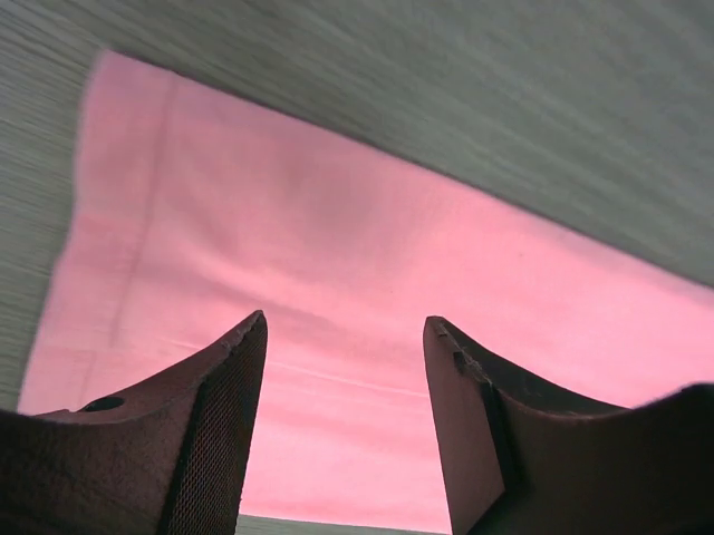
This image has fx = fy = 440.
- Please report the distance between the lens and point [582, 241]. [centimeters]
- Around 21.4 cm
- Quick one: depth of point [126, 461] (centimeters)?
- Around 5.4 cm
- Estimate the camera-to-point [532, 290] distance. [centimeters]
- Around 21.9 cm
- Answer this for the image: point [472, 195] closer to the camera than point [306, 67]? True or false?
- False
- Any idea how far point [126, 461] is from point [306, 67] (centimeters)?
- Around 14.4 cm
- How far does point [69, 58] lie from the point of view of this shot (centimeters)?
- Around 14.4 cm
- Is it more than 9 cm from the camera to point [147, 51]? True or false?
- True
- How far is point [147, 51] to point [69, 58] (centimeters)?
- Around 2.5 cm
